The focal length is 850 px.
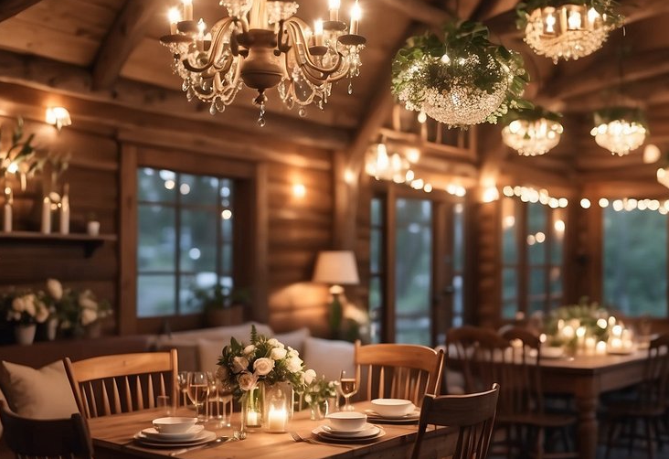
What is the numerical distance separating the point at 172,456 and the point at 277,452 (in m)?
0.36

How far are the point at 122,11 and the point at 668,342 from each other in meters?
4.48

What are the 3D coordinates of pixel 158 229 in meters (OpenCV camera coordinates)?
(-1.38, 0.01, 6.92)

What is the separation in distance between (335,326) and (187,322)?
1.44m

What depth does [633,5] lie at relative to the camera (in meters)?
7.18

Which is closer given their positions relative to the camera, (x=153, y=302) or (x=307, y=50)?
(x=307, y=50)

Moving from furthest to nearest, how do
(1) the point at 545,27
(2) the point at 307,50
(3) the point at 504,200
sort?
1. (3) the point at 504,200
2. (1) the point at 545,27
3. (2) the point at 307,50

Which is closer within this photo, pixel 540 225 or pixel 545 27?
pixel 545 27

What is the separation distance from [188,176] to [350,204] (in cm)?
162

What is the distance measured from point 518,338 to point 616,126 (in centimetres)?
201

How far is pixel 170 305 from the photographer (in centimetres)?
698

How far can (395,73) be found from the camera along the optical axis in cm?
393

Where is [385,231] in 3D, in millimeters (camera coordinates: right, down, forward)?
(517, 24, 8658)

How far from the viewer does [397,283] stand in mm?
8975

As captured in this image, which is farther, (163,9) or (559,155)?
(559,155)

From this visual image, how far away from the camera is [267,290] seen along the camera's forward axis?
740 centimetres

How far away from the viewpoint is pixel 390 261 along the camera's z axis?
8.64m

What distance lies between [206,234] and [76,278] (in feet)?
4.98

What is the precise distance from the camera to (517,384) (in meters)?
5.86

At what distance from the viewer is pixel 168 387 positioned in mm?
4840

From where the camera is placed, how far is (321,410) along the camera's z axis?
11.8 feet

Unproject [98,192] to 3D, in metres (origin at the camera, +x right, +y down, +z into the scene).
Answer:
(-1.63, -0.25, 6.14)

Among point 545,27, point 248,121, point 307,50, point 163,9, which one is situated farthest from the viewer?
point 248,121
